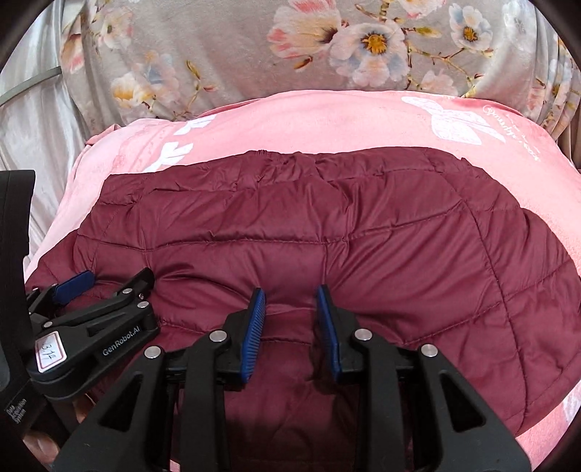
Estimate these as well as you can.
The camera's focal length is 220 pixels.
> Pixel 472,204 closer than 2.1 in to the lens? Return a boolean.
False
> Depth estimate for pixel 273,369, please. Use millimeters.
98 mm.
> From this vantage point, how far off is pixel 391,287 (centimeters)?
Looks like 10.1 cm.
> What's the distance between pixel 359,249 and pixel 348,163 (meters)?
That's roughly 0.086 m.
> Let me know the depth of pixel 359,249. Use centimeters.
11.8 cm.
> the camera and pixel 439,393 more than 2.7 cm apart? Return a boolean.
True
